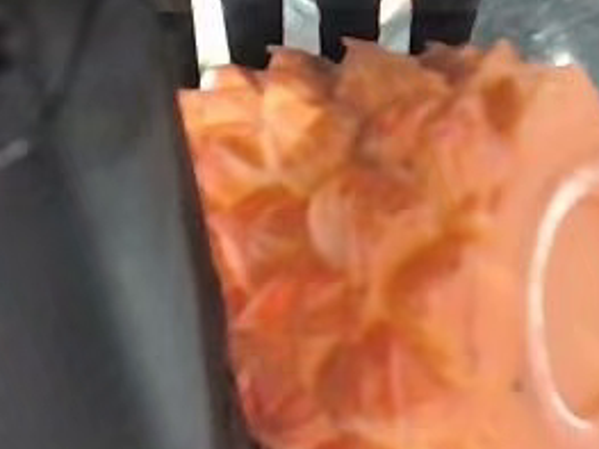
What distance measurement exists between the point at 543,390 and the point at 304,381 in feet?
0.103

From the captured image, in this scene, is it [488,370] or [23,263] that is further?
[488,370]

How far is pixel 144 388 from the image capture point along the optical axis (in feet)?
0.229

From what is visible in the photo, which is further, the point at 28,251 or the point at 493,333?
the point at 493,333

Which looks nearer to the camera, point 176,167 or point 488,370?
point 176,167

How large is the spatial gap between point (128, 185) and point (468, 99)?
5.6 cm

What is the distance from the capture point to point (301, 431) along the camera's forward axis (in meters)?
0.093

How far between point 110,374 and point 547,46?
8.49 inches

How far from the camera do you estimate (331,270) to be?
0.307 feet

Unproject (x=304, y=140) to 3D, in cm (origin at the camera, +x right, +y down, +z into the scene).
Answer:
(0.0, -1.3, 10.4)

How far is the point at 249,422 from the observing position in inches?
3.70

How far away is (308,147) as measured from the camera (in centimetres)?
10.3

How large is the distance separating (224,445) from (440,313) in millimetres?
31

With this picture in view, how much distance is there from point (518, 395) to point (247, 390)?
0.114ft

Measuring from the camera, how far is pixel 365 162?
0.099 metres

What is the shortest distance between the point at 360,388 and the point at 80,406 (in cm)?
3.7

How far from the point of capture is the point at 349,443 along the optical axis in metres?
0.093

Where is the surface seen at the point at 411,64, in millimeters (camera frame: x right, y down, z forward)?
(17, -25, 107)

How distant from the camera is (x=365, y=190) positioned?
0.315ft

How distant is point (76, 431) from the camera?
0.227 ft

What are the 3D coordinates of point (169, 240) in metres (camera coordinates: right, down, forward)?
(-0.013, 0.001, 0.068)
